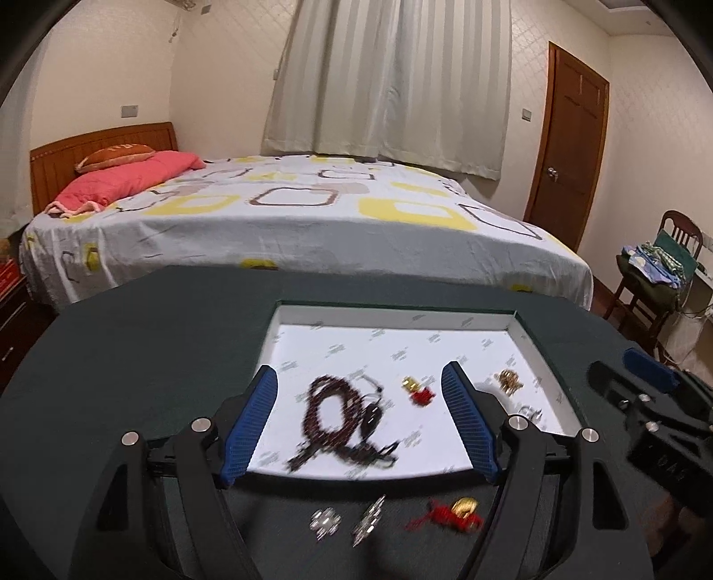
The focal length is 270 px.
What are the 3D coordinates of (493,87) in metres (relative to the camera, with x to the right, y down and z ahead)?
(0.931, -1.463, 1.302)

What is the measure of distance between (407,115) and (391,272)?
148.8cm

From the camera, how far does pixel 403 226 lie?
50.5 centimetres

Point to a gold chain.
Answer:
(508,382)

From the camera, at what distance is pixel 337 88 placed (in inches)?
53.22

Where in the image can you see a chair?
(653, 294)

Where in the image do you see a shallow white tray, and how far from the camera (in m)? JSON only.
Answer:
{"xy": [391, 315], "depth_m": 0.337}

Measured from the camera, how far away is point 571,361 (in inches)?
12.69

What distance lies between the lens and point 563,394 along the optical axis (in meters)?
0.232

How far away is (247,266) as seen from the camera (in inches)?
20.00

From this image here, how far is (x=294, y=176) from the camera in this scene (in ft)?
3.131

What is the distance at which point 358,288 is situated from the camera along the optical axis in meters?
0.464

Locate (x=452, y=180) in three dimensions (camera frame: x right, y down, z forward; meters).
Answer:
(0.602, -0.766, 1.589)

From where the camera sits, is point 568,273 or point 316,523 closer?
point 316,523

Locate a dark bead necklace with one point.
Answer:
(339, 417)

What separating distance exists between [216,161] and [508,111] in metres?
2.110

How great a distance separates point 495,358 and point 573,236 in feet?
8.353

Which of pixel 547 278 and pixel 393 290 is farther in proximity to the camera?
pixel 547 278

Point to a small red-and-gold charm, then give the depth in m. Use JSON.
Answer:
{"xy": [420, 396], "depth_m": 0.255}

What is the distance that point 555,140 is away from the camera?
1.483 meters

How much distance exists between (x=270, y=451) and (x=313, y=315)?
0.175 meters

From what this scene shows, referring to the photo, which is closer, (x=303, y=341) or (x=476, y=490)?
(x=476, y=490)

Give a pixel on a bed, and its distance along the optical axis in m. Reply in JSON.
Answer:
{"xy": [285, 214], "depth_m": 0.514}
